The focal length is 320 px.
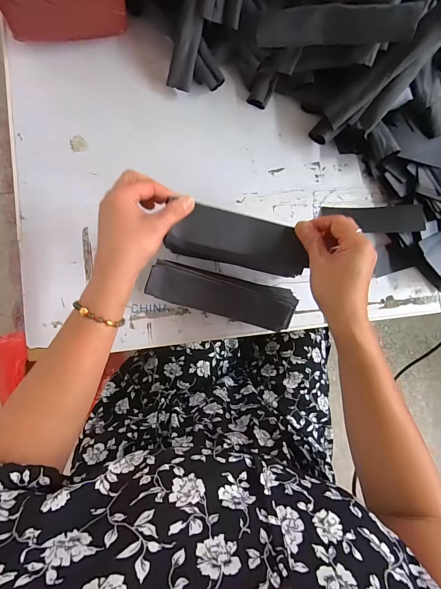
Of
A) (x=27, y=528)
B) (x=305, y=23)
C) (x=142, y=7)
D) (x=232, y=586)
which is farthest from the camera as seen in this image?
(x=142, y=7)

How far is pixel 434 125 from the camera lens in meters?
0.482

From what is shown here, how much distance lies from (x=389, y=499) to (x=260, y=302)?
0.255 metres

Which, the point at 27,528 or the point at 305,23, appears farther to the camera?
the point at 305,23

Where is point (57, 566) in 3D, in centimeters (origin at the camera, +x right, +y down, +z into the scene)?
(-10.0, 16.7, 19.7)

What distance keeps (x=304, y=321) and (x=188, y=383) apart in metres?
0.208

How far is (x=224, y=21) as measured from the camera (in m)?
0.419

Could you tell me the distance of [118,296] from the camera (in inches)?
12.40

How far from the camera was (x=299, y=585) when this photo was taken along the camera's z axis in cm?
19.5

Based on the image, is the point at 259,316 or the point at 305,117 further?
the point at 305,117

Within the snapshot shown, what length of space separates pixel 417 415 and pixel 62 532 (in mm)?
1459

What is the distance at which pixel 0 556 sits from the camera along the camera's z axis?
20.0 centimetres

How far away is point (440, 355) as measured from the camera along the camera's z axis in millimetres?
1334

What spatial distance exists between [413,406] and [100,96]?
4.830 ft

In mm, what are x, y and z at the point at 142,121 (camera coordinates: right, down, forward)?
(-117, -259, 482)

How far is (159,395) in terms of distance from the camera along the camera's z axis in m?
0.497

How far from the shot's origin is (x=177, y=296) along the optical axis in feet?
1.389

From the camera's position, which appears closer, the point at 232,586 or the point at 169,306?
the point at 232,586

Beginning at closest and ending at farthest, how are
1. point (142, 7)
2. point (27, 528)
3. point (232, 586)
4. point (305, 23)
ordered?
point (232, 586) → point (27, 528) → point (305, 23) → point (142, 7)

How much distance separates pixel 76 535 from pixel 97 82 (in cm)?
54.3

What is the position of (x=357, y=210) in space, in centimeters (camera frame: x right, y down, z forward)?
(22.4, -13.8, 52.7)

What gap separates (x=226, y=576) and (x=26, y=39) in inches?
24.88

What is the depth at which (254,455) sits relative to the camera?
0.963 ft
